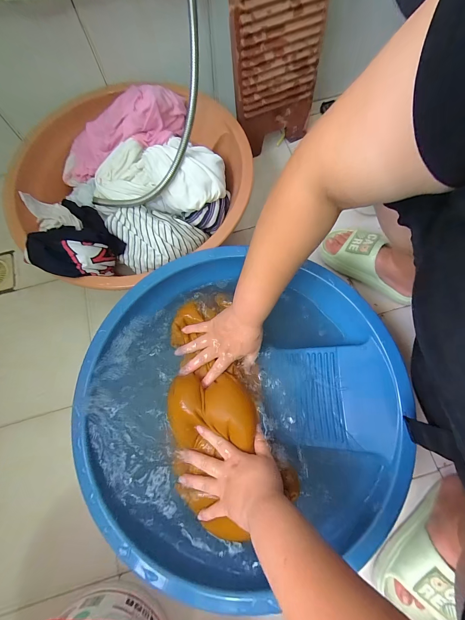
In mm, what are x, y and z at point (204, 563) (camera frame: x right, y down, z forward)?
(-38, 341, 346)

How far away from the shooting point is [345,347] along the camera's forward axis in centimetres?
42.1

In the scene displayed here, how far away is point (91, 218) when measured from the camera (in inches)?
21.28

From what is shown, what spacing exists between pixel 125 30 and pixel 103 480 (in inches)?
31.72

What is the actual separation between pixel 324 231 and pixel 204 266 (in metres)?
0.22

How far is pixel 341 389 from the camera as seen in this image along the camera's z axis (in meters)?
0.41

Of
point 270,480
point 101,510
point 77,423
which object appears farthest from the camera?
point 77,423

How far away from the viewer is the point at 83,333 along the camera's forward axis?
61.2cm

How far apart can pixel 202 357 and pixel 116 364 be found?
0.455 ft

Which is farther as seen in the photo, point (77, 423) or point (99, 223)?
point (99, 223)

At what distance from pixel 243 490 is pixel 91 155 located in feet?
2.32

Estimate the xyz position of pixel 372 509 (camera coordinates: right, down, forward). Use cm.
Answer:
(19.0, 27.1, 34.8)

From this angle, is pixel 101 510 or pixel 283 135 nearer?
pixel 101 510

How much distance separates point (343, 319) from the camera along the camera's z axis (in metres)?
0.44

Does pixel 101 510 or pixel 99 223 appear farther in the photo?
pixel 99 223

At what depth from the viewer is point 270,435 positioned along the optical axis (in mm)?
377

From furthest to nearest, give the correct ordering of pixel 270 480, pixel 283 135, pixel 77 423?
1. pixel 283 135
2. pixel 77 423
3. pixel 270 480

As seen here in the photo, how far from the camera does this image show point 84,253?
17.50 inches

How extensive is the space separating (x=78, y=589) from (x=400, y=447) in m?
0.59

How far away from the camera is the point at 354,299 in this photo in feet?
1.39

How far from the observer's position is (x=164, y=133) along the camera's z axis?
0.54m

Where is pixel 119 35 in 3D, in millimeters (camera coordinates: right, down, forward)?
(-228, -551, 517)

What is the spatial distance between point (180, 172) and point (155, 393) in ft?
1.30
